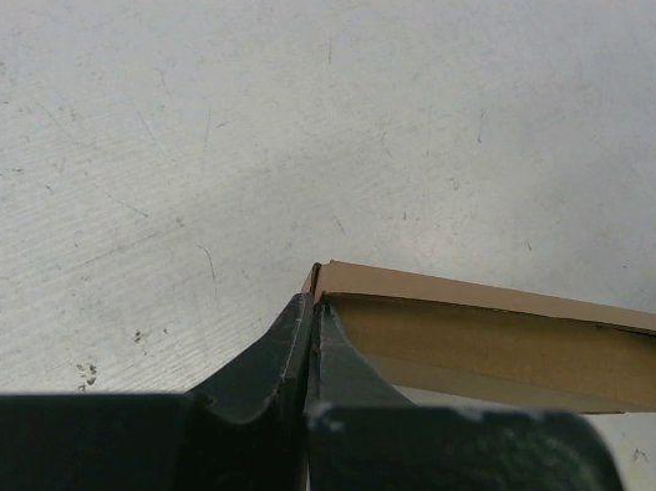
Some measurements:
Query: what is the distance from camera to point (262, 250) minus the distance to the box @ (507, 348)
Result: 3.4 inches.
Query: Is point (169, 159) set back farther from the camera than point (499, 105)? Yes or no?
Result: No.
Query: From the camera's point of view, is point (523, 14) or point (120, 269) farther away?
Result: Point (523, 14).
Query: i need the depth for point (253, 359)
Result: 3.7 inches.
